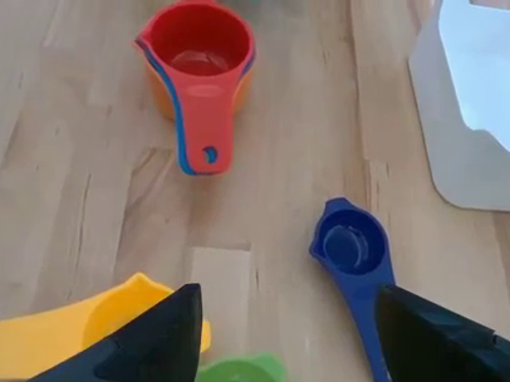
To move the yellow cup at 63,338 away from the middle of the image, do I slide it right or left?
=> Left.
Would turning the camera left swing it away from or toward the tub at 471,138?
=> Away from.
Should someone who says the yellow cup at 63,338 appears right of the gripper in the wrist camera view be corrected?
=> Yes.
